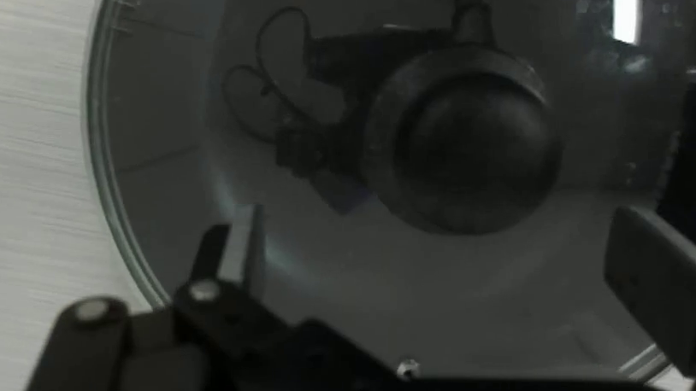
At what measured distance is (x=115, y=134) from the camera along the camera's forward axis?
0.24m

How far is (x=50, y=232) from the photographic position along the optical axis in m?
0.34

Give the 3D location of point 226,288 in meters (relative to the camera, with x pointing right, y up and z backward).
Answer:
(-0.023, -0.017, -0.116)

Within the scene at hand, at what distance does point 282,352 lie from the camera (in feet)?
0.31

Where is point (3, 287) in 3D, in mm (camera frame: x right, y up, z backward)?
(-192, -51, -345)

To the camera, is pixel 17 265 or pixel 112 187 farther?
pixel 17 265

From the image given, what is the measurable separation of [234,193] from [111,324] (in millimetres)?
215

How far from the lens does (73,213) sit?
33.6 centimetres

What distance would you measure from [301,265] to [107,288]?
11.1cm

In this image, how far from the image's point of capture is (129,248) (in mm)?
245

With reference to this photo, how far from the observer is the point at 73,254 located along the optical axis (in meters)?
0.34

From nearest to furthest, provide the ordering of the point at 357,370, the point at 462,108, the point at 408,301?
the point at 357,370
the point at 462,108
the point at 408,301

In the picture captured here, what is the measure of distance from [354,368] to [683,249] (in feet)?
0.28

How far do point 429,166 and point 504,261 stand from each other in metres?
0.17

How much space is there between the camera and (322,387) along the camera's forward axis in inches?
3.45

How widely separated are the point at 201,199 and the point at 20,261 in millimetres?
122

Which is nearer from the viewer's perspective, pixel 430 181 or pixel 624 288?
pixel 624 288

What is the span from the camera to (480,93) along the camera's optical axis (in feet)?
0.60

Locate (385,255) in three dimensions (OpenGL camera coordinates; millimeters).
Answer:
(19, -32, -337)

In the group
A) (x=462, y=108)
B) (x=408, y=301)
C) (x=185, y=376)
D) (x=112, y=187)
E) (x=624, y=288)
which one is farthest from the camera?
(x=408, y=301)

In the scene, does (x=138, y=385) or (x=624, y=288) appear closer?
(x=138, y=385)

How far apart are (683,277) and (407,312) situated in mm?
216

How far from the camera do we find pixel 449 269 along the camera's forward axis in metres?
0.34
